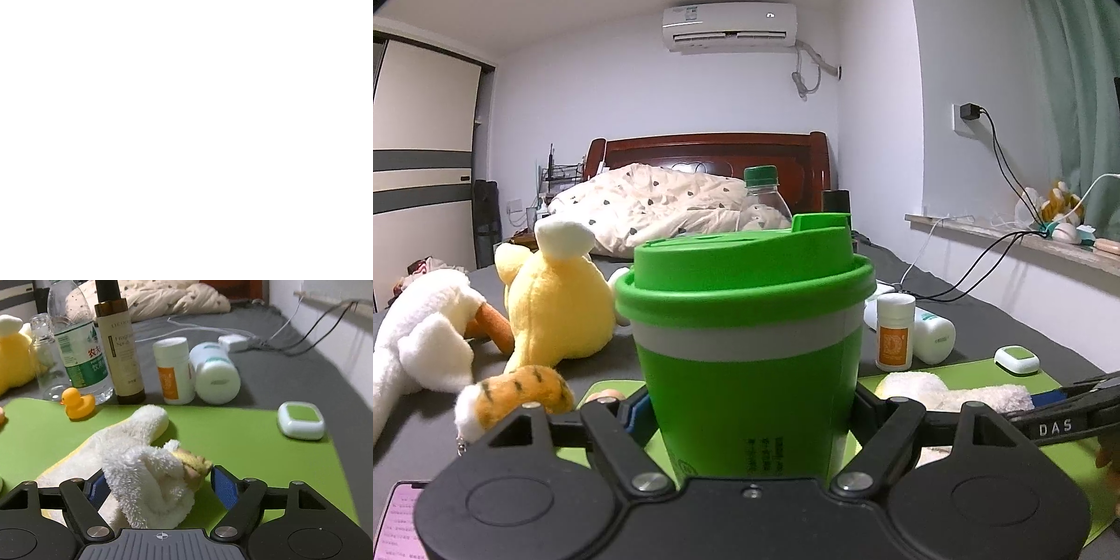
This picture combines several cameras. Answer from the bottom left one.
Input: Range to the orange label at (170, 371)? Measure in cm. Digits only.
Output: 26
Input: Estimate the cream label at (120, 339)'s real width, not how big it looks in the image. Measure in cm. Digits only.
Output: 4
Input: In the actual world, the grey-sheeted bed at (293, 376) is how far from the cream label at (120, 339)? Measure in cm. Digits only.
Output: 28
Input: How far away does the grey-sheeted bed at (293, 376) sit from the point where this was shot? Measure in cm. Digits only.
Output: 32
